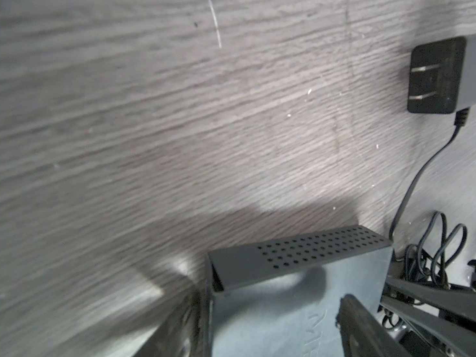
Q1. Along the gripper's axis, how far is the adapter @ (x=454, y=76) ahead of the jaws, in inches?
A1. 2.4 in

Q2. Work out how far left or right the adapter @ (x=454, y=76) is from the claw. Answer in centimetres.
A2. 9.8 cm right

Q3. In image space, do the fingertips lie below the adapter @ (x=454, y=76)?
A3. yes

